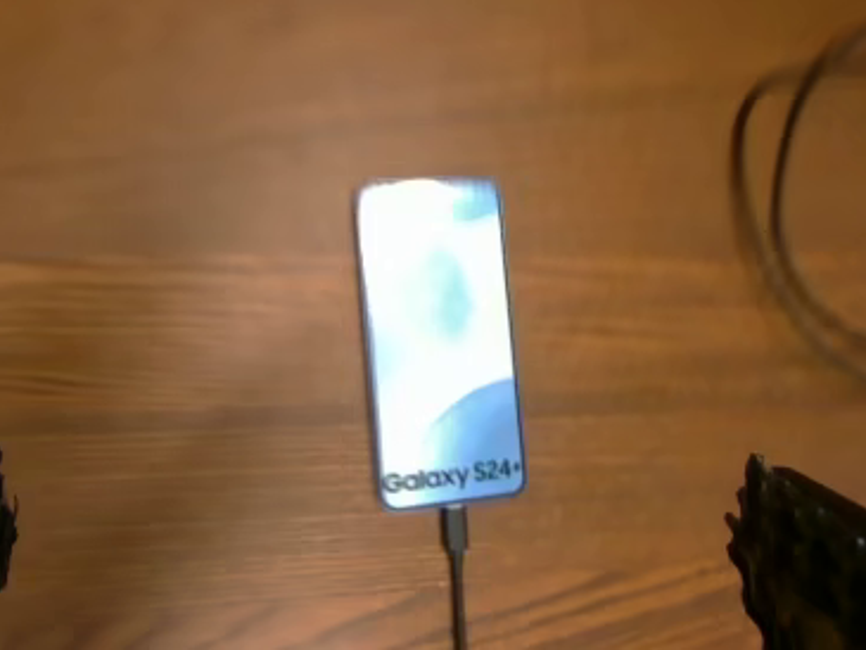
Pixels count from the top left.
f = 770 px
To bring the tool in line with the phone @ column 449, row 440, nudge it right.
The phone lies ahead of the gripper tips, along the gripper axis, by 22.3cm.
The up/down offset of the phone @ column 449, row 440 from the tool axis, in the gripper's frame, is 18.9cm down.
